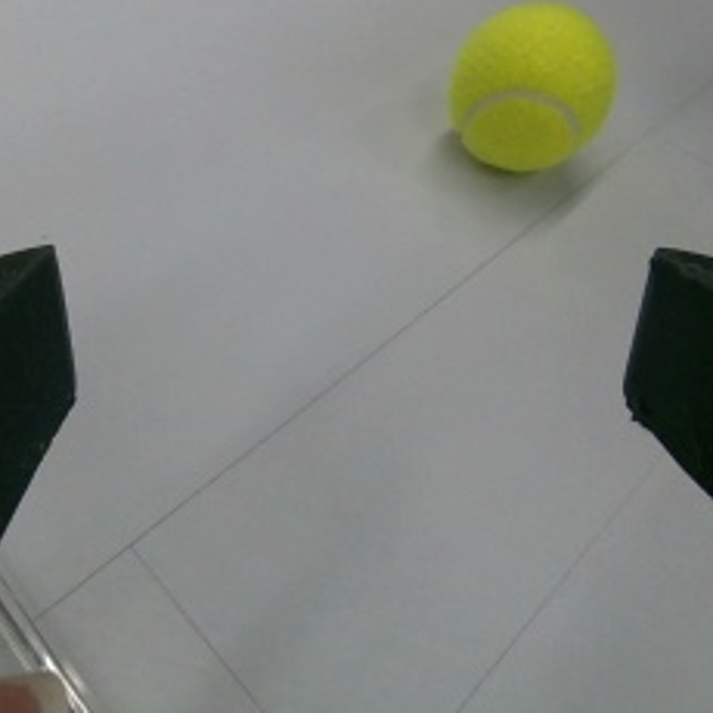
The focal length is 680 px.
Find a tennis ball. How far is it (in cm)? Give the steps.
Pixel: (531, 85)
Edges: (451, 88), (615, 88)
Apparent size = 615 − 451 = 164 px
Real size ≈ 6.3 cm
Distance from the camera = focal length × real size ÷ apparent size = 680 × 6.3 ÷ 164 = 26.1 cm
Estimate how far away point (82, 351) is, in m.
0.226
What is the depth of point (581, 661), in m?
0.182
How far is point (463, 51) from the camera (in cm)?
27.2
